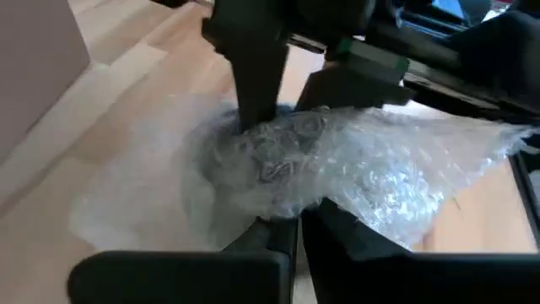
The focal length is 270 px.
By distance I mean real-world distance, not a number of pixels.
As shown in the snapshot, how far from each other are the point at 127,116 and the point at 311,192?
22.9 centimetres

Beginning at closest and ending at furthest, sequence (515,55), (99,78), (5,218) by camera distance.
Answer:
(515,55)
(5,218)
(99,78)

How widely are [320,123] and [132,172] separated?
0.176m

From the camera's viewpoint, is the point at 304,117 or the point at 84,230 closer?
the point at 304,117

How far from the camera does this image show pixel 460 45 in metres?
0.113

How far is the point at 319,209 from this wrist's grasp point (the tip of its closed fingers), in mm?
27

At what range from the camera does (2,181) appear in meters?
0.201

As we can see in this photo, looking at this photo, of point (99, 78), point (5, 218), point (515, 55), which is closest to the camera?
point (515, 55)

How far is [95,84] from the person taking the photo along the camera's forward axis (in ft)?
0.905

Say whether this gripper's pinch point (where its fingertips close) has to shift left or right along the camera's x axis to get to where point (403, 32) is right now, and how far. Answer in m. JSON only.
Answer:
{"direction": "right", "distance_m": 0.044}

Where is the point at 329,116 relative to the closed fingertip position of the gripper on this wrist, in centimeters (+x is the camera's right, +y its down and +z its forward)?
(1.3, -3.5, 0.3)

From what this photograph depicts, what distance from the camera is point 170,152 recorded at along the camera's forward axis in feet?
0.789

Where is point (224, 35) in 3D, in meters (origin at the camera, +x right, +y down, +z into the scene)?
(-0.019, -0.047, 0.107)

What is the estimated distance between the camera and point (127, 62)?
0.304 meters

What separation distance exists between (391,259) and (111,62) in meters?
0.344

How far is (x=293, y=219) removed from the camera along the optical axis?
3.04 inches

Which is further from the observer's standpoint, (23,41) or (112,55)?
(112,55)

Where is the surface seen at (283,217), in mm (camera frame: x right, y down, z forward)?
(3, 18, 77)

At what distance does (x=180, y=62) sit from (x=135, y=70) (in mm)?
51

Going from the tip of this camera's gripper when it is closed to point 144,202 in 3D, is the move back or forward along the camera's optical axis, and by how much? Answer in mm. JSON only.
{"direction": "forward", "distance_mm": 98}

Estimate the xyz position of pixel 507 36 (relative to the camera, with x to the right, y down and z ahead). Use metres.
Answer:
(0.089, -0.044, 0.102)

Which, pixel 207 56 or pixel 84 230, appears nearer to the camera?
pixel 84 230

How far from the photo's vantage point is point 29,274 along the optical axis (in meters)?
0.170

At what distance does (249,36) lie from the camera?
0.106 metres

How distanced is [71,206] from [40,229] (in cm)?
2.2

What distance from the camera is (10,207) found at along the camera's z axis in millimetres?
191

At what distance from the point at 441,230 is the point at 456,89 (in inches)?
7.07
